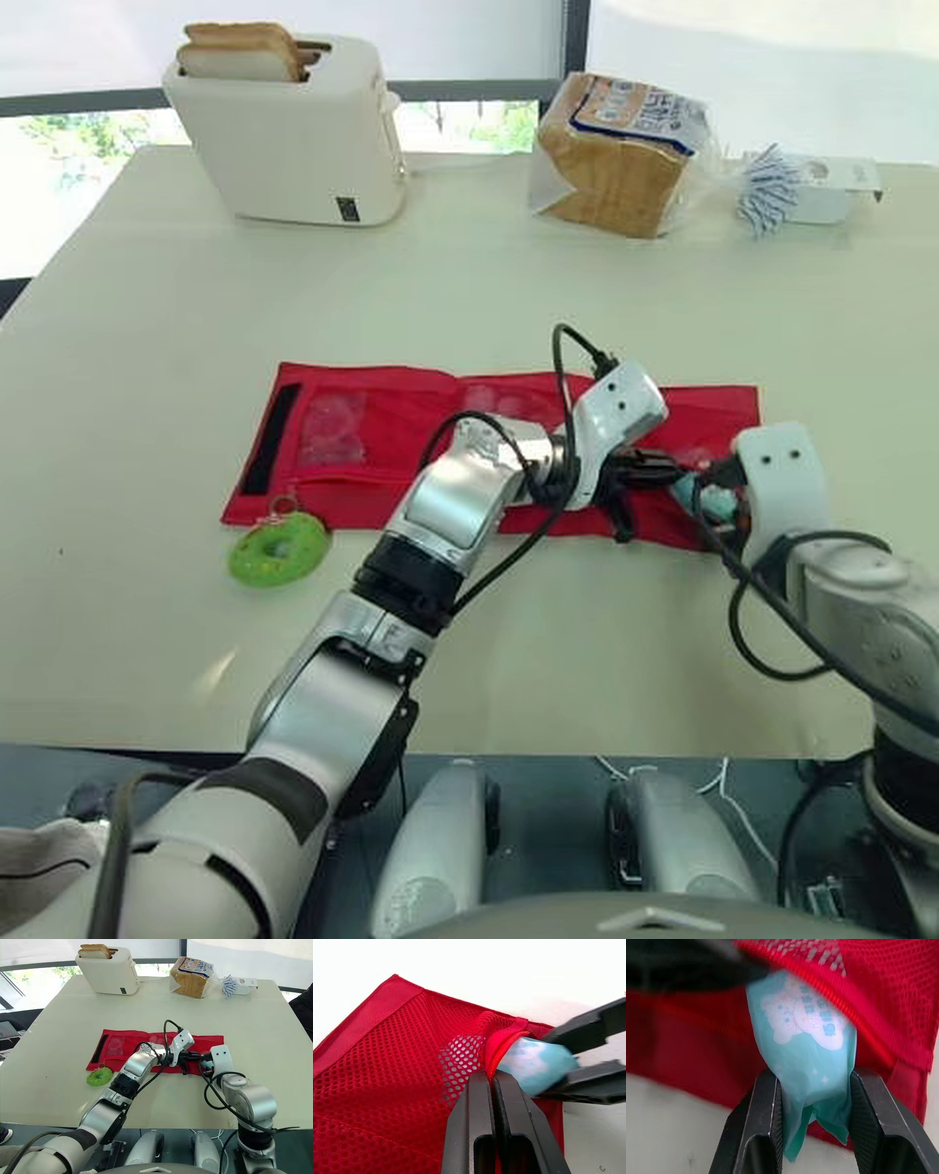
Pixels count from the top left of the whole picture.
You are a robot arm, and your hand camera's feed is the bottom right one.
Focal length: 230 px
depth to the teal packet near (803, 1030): 7 cm
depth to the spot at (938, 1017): 11 cm
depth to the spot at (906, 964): 11 cm
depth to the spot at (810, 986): 8 cm
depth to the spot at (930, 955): 12 cm
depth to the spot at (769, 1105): 6 cm
